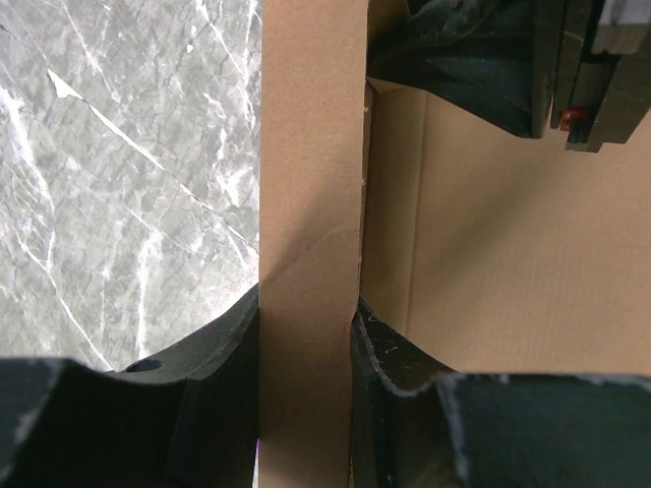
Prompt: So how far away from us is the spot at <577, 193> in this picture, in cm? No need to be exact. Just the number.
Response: 21

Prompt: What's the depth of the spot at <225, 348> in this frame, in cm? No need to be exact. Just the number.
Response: 9

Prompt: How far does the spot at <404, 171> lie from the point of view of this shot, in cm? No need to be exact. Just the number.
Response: 23

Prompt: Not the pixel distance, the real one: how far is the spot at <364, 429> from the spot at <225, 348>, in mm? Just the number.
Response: 33

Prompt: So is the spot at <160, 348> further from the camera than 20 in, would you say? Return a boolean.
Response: false

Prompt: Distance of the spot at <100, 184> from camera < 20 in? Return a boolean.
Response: true

